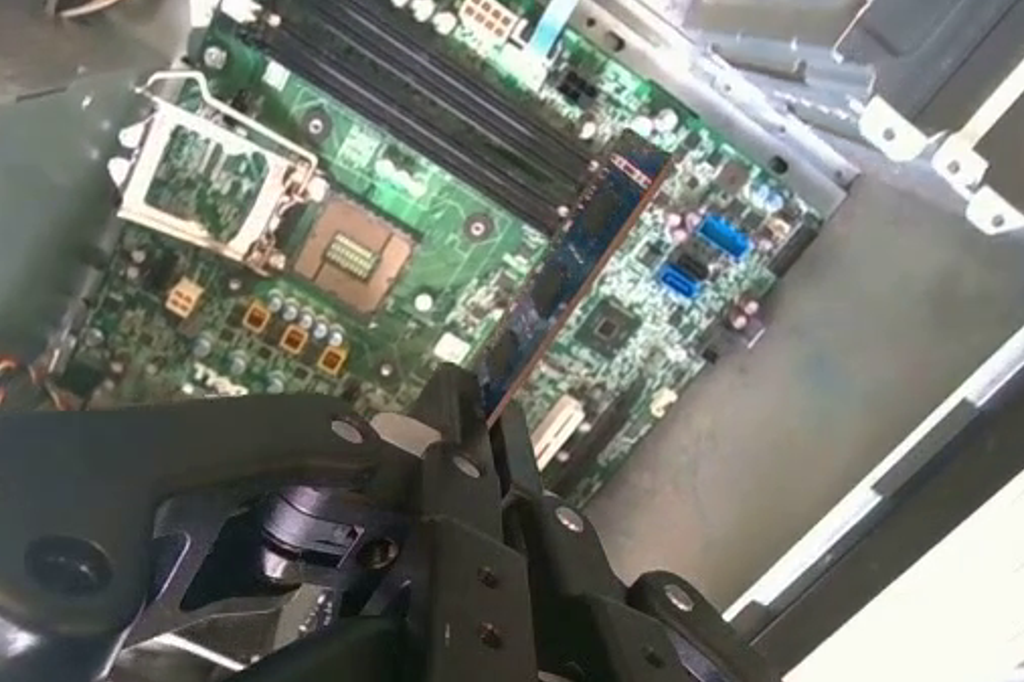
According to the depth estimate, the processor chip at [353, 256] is 0.336 metres from the camera.
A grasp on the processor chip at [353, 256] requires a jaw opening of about 0.040 metres.
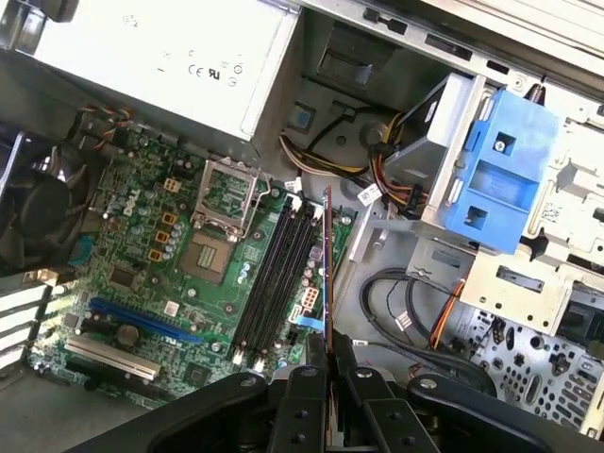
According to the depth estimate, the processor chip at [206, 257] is 0.352 metres from the camera.
